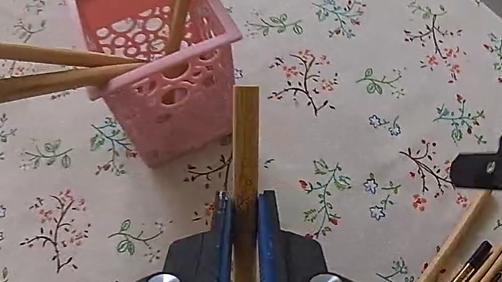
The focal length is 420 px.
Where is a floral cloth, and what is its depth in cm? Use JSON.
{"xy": [384, 72], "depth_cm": 30.4}
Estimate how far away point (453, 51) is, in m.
0.312
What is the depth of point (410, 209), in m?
0.247
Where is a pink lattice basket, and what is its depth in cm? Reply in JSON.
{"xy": [167, 117], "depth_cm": 23.3}
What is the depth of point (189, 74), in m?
0.209
